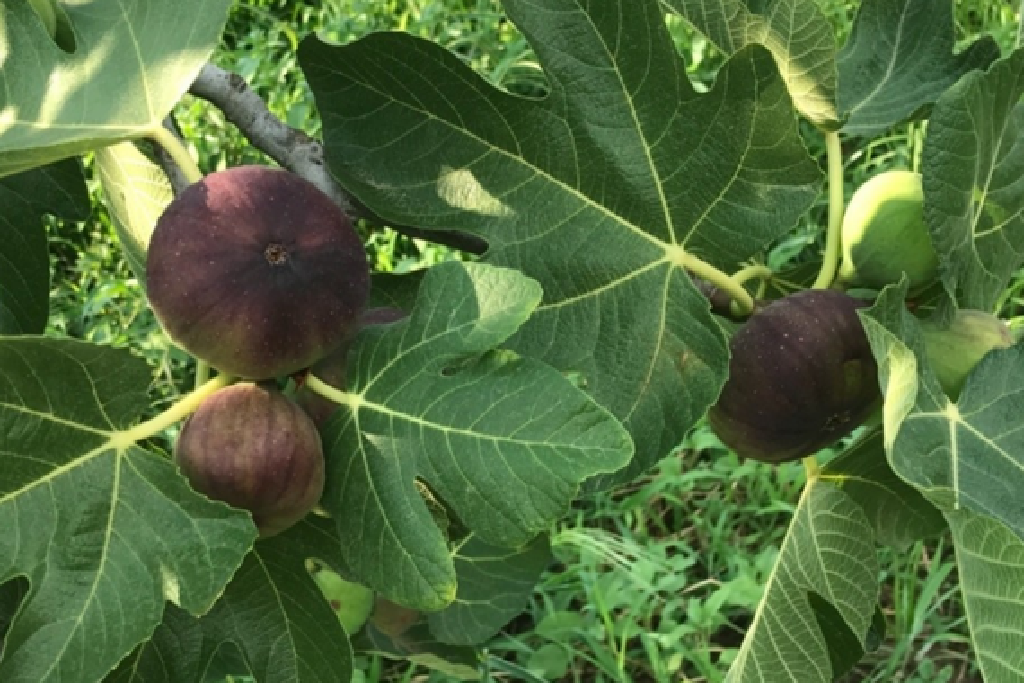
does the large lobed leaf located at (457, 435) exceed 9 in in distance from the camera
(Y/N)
Y

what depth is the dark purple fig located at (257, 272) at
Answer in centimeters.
Roughly 51.7 cm from the viewpoint.

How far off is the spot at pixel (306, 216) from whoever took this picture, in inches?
Close to 20.9 in.

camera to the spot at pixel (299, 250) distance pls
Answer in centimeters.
52.4 cm or so.

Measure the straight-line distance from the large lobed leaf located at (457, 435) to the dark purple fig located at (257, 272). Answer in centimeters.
About 6.3 cm.

